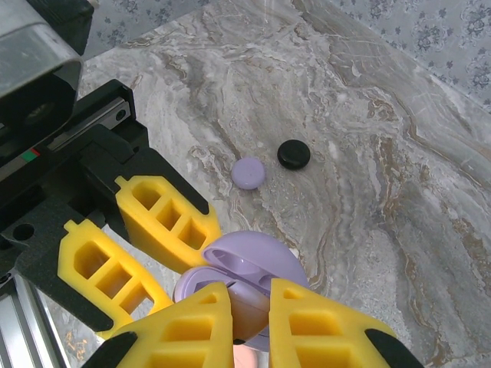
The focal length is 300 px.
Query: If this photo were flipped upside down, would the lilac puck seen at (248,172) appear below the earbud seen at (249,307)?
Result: yes
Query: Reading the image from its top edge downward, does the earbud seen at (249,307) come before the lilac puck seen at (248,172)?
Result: no
